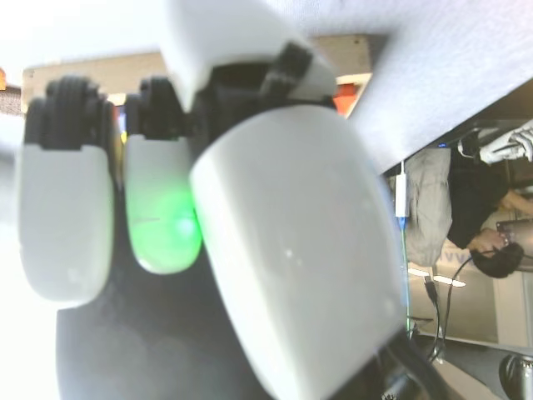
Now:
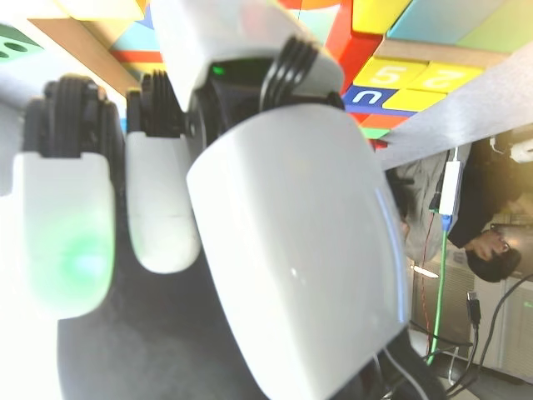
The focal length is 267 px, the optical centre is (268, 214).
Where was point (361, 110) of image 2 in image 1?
hidden
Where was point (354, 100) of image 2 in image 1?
hidden
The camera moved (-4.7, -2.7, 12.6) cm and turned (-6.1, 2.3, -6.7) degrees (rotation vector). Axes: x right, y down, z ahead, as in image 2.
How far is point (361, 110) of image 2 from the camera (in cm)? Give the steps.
Same point in image 1: hidden, so can't triangulate
Estimated depth ≈ 19.8 cm
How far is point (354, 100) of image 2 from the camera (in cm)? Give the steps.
Same point in image 1: hidden, so can't triangulate
Estimated depth ≈ 18.1 cm
